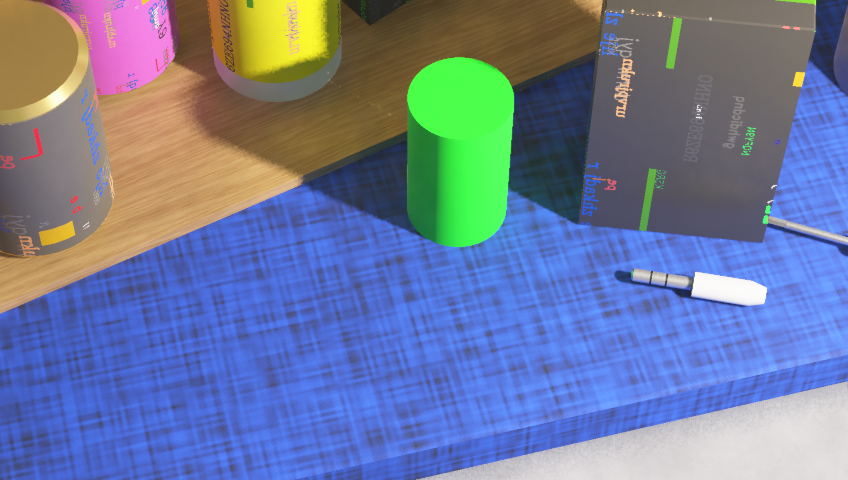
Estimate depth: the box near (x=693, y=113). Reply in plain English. Its depth is about 92.0 cm.
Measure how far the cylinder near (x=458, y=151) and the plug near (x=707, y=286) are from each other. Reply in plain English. Approximately 14.0 cm.
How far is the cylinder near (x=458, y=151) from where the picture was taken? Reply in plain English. Its depth is about 93.0 cm.
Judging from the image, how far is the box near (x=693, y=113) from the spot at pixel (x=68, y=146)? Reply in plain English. They're about 28.5 cm apart.
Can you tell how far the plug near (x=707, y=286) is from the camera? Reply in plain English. 96.5 cm, roughly.
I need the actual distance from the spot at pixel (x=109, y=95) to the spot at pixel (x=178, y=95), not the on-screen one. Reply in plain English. 3.5 cm or so.
